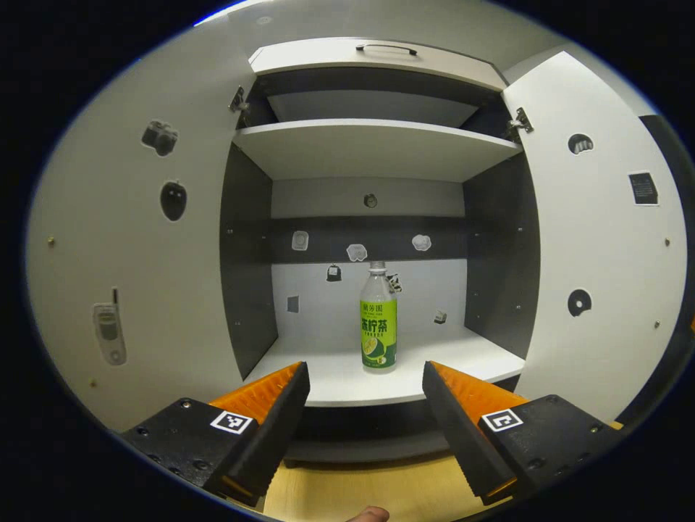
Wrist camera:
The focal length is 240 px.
- please estimate depth for the open cabinet @ [373, 148]
A rough figure will do.
- 14 inches
- please estimate depth for the spot at [289, 97]
A rough figure will do.
- 14 inches
- please estimate depth for the spot at [389, 299]
A rough figure will do.
- 13 inches
- please estimate depth for the bottle @ [378, 319]
A rough figure will do.
- 13 inches
- please estimate depth for the spot at [274, 249]
A rough figure will do.
- 21 inches
- please estimate depth for the spot at [190, 358]
A rough figure will do.
- 7 inches
- How much further away from here is the spot at [461, 299] than the spot at [404, 135]? A rough figure will do.
- 9 inches
- Camera-to-spot at [364, 233] range? A rough figure will do.
- 21 inches
